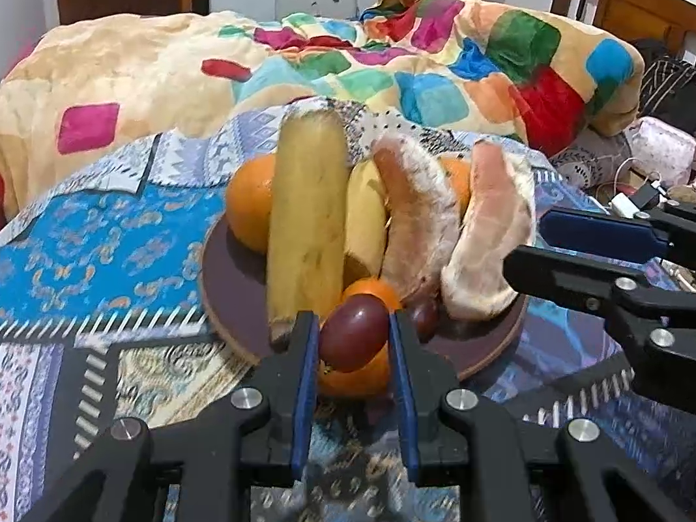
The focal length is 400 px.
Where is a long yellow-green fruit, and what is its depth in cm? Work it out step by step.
Pixel: (309, 182)
Endpoints: (270, 226), (344, 229)
Span in pixels = √((344 − 270)² + (229 − 226)²) = 74 px
True span ≈ 3.4 cm
Depth = focal length × true span ÷ span in pixels = 400 × 3.4 ÷ 74 = 18.4 cm
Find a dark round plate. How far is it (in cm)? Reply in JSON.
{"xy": [230, 270], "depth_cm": 22.4}
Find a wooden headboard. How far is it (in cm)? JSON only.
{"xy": [628, 8], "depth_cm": 106.6}
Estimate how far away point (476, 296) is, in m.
0.190
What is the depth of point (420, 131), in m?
0.457
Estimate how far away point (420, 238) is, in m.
0.210
